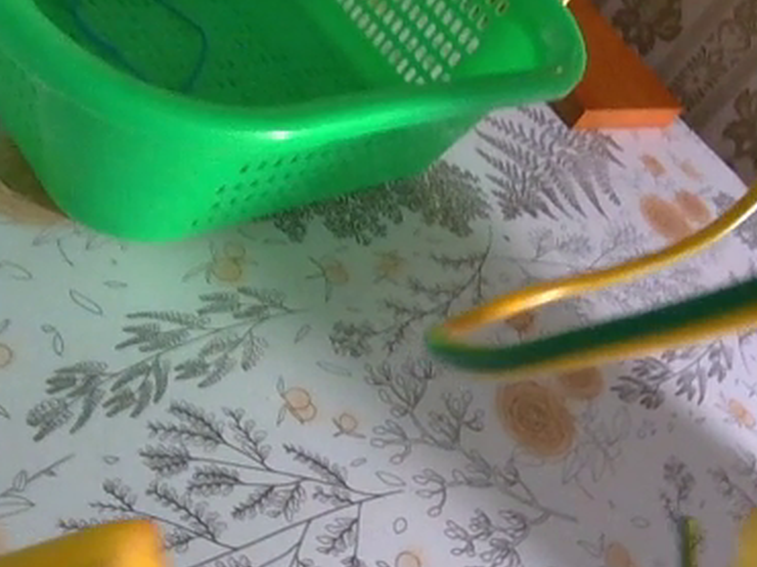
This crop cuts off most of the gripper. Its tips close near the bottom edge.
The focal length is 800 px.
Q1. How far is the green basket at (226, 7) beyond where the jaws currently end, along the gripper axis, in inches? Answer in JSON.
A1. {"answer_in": 14.1}

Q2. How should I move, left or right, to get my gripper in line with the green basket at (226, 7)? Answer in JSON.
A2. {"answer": "left"}

